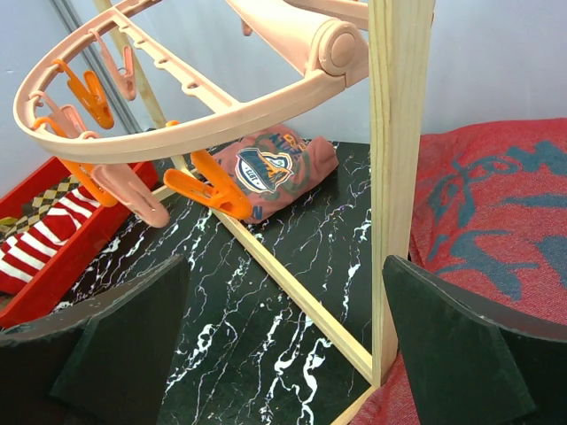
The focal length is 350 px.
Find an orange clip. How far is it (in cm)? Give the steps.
Pixel: (91, 96)
Endpoints: (77, 97), (98, 81)
Apparent span = sqrt((98 - 77)^2 + (97 - 81)^2) = 26 px
Physical span ≈ 2.6 cm
Distance from the camera = focal length * physical span / apparent span = 350 * 2.6 / 26 = 35.0 cm
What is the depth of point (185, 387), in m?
0.48
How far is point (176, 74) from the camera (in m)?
0.23
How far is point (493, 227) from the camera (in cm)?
38.5
